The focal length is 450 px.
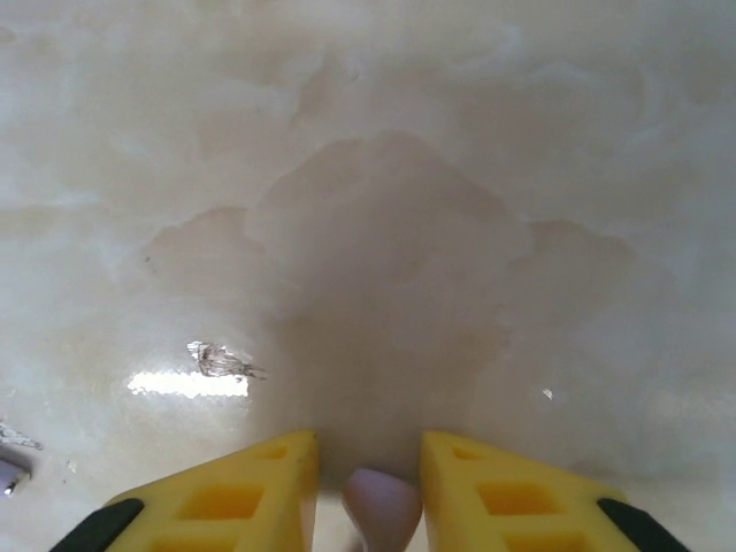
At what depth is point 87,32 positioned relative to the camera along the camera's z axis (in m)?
0.076

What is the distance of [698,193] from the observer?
0.249ft

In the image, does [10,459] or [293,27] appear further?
[10,459]

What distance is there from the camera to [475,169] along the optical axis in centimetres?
7.7

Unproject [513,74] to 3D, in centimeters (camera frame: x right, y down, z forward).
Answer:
(2.4, -3.4, 7.3)

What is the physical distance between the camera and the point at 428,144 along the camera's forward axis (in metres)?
0.077

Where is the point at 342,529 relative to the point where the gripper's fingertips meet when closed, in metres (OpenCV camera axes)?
(-0.006, 0.019, 0.004)

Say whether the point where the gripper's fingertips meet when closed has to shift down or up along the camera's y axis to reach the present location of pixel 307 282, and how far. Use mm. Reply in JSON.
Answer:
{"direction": "up", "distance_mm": 35}

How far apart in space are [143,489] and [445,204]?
6.6 centimetres

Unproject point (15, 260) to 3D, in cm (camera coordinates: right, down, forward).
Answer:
(-6.9, -0.4, 8.7)

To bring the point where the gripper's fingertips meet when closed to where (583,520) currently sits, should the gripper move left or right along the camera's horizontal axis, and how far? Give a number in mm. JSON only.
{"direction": "right", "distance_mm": 28}

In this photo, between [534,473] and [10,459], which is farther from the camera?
[10,459]

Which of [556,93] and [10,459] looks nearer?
[556,93]

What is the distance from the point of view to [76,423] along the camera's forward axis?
0.314ft

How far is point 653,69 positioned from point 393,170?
44mm

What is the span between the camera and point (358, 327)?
3.39 inches

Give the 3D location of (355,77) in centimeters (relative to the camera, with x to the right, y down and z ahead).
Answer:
(-0.2, -3.4, 7.5)

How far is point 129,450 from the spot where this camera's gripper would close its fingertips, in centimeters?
5.2

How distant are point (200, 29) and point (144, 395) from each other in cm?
7.0

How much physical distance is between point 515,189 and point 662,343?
1.58 inches

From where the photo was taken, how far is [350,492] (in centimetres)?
8.9

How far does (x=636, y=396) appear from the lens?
0.086 metres

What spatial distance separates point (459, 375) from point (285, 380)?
3.4 centimetres

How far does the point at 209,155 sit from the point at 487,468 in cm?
7.1

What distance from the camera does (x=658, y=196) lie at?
0.251 ft
